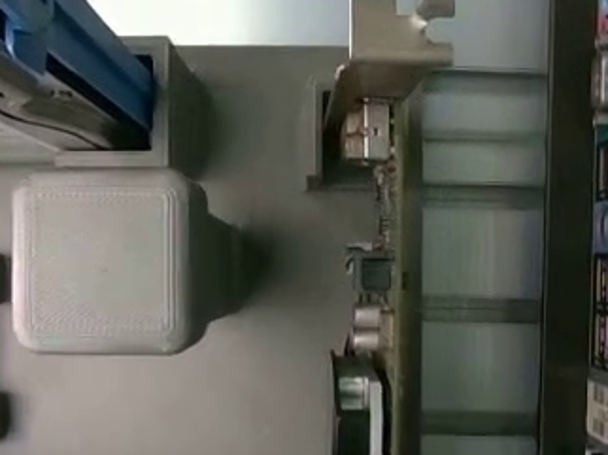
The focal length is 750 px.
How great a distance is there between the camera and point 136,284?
11.6cm

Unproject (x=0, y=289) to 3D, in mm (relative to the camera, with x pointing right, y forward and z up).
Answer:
(-103, 256, -22)

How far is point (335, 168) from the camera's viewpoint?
0.25 meters

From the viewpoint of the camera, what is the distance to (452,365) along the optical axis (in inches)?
10.13

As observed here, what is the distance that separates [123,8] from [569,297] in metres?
0.18

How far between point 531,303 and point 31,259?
7.34 inches

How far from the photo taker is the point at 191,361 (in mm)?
256

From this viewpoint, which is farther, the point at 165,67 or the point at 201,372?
the point at 201,372

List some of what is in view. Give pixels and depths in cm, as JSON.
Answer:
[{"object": "metal end bracket", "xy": [393, 53], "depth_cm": 13.6}]

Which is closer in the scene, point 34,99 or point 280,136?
point 34,99

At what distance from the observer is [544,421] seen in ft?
0.78

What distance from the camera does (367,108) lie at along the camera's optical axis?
0.18 m

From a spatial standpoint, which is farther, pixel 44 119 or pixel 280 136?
pixel 280 136

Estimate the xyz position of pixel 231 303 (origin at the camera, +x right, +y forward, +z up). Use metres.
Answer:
(-0.024, 0.244, -0.025)

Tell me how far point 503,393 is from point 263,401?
8.4 centimetres

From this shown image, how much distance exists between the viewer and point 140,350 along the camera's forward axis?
0.384 ft

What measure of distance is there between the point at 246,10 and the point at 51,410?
155mm

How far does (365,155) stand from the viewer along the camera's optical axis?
182 mm
